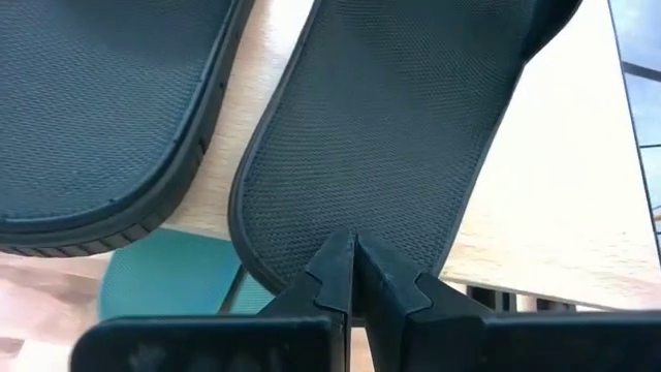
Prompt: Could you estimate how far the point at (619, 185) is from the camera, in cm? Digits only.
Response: 16.0

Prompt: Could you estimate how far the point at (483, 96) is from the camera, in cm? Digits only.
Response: 12.7

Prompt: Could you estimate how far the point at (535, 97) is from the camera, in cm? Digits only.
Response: 17.0

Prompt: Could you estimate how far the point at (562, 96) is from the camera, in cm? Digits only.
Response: 17.5

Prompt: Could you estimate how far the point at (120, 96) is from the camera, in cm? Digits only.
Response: 10.1

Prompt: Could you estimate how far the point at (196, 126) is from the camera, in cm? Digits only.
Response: 10.5

